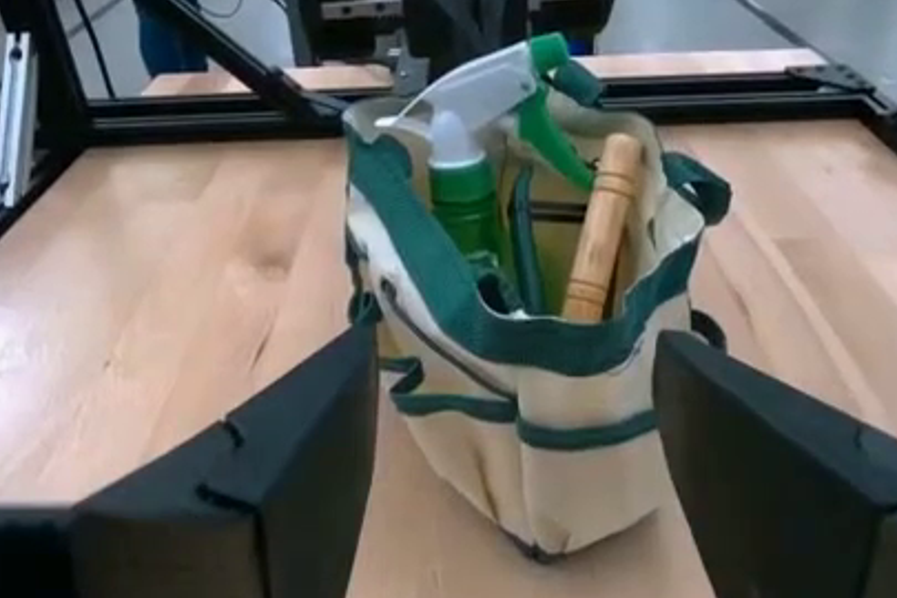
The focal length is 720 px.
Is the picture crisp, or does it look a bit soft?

It looks a bit soft, with fine details slightly smeared.

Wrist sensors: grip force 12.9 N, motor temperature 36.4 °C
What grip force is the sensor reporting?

The grip force is 12.9 N.

wrist view, how much up or down to line the jaws with the gardening bag at [517, 426] (centimeters)? Just the number. Positive means up.

-8.2

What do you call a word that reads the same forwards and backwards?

A palindrome

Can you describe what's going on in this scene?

A cream and green fabric bag stands on a light wooden table, holding a spray bottle and something with a wooden handle. Two dark gripper fingers reach in from either side at the bottom of the view. Behind the bag are a black metal frame and some equipment.

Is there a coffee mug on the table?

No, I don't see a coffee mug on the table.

